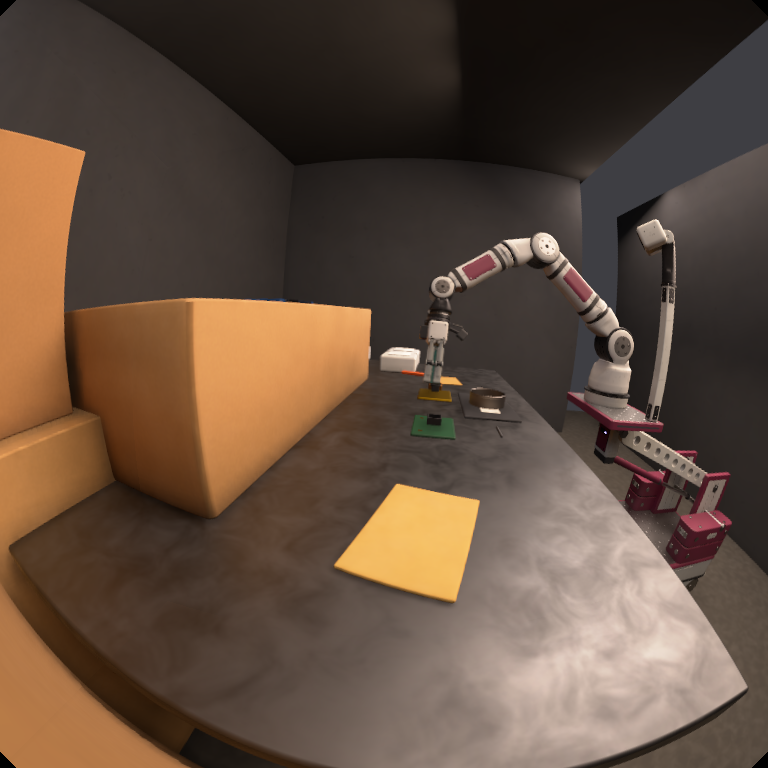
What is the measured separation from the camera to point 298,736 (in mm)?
113

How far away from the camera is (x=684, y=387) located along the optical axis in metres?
1.686

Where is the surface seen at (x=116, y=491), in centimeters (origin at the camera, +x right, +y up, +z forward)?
(-40.3, -16.2, 34.5)

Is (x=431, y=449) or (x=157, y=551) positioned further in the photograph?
(x=431, y=449)

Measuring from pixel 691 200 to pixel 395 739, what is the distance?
3.143 meters

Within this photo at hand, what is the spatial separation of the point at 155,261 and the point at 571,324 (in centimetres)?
330.9

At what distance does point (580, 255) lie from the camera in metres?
2.489

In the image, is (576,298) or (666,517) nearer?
(576,298)

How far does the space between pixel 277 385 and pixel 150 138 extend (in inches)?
71.43

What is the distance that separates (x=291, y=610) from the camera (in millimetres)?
232

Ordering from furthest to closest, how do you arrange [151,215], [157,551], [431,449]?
[151,215] > [431,449] > [157,551]

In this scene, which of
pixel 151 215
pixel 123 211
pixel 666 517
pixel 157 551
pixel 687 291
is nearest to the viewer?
pixel 157 551

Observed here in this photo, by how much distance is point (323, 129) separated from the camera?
2.036 meters

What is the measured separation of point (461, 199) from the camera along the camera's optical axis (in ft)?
8.457

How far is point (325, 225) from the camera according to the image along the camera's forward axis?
282.8 cm

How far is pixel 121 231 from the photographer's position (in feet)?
3.593

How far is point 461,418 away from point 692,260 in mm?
2482

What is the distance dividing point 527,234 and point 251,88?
258.3cm

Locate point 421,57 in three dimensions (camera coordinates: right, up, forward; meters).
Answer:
(0.214, 1.866, 1.140)

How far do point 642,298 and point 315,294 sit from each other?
3.205m

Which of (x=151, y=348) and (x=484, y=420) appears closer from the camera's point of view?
(x=151, y=348)

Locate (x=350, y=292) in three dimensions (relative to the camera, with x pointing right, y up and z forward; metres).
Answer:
(-0.316, 0.863, 2.930)

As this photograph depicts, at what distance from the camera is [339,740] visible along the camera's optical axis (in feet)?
0.375
